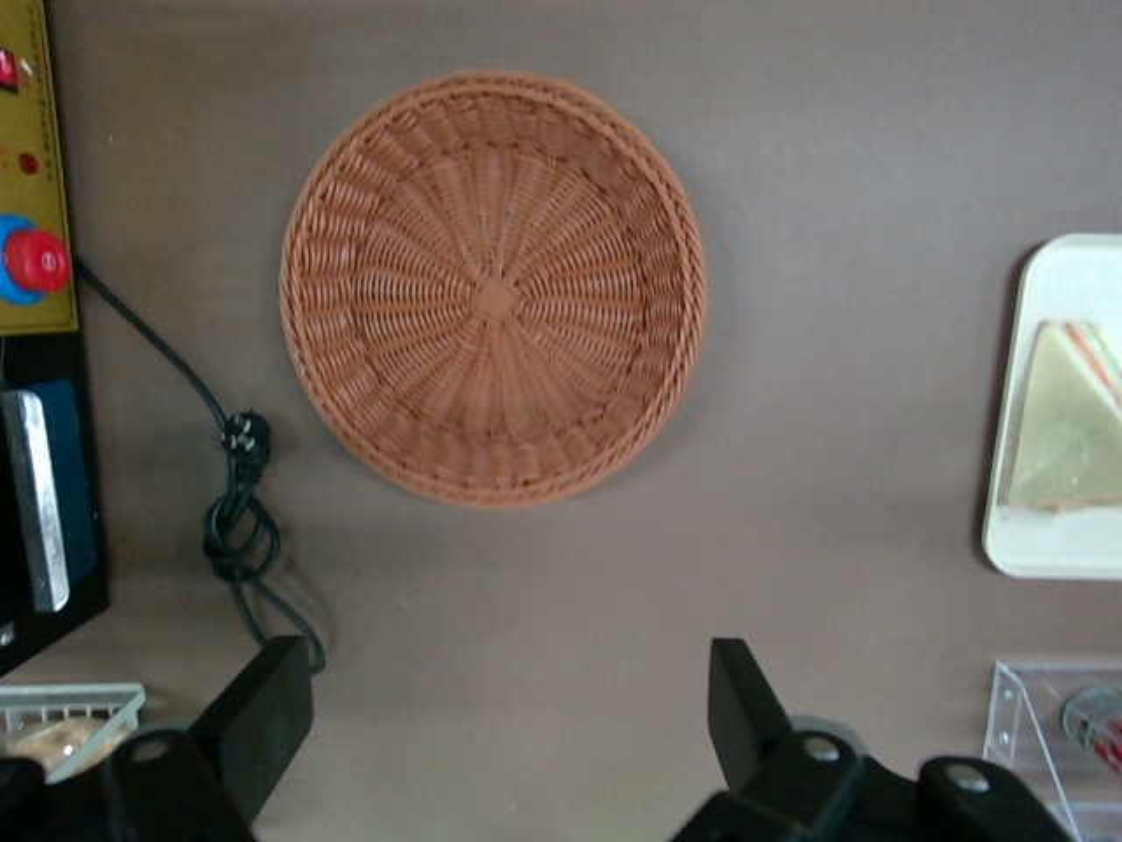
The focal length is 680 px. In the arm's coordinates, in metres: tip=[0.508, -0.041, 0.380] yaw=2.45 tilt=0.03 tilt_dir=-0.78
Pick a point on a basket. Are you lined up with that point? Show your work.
Basket: pixel (495, 292)
Going straight down, the gripper lands at: (561, 422)
Offset right in the picture: about -0.048 m
Offset up in the picture: about 0.098 m
Picture right, in the arm's axes = (cos(yaw), sin(yaw)) = (cos(2.45), sin(2.45)) = (-0.770, 0.638)
Picture up, in the arm's axes = (-sin(yaw), cos(yaw)) = (-0.638, -0.770)
Move = offset right * picture right + offset up * picture up = -0.048 * (-0.770, 0.638) + 0.098 * (-0.638, -0.770) = (-0.026, -0.106) m
Goal = tip + move = (0.508, -0.041) + (-0.026, -0.106) = (0.482, -0.147) m
Length of the move = sqrt((-0.026)^2 + (-0.106)^2) = 0.109 m
Lined up (within 0.02 m)? 0.109 >= 0.02, so no
